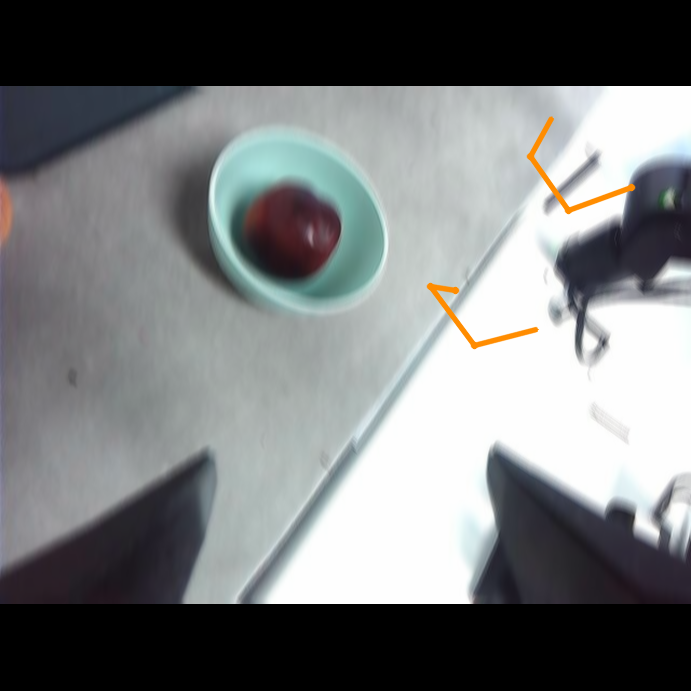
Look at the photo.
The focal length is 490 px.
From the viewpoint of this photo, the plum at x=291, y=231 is 12 in away.
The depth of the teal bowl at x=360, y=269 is 13 in.
